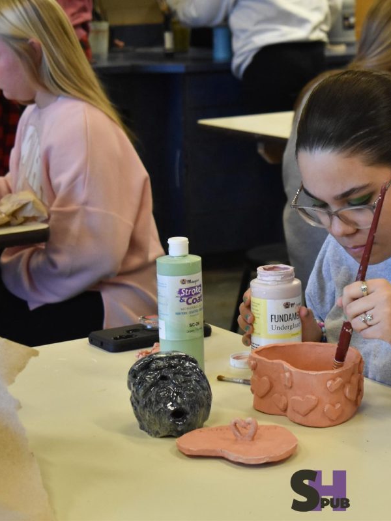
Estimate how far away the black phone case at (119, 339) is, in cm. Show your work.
Edges: (89, 343), (158, 331)
Real size ≈ 10.7 cm
Size in the image = sqrt((158 - 89)^2 + (343 - 331)^2) = 70 px
Focal length ≈ 1990 px
Distance from the camera = focal length * real size / size in the image = 1990 * 10.7 / 70 = 304.2 cm
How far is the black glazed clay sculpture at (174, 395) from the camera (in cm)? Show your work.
Edges: (169, 352), (169, 437)
Real size ≈ 11.4 cm
Size in the image = 437 - 352 = 85 px
Distance from the camera = focal length * real size / size in the image = 1990 * 11.4 / 85 = 266.9 cm
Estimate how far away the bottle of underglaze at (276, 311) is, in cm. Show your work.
Edges: (275, 264), (276, 343)
Real size ≈ 11.3 cm
Size in the image = sqrt((276 - 275)^2 + (343 - 264)^2) = 79 px
Distance from the camera = focal length * real size / size in the image = 1990 * 11.3 / 79 = 284.6 cm
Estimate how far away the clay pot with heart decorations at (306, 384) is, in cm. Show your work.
Edges: (250, 384), (364, 384)
Real size ≈ 15.5 cm
Size in the image = 364 - 250 = 114 px
Distance from the camera = focal length * real size / size in the image = 1990 * 15.5 / 114 = 270.6 cm
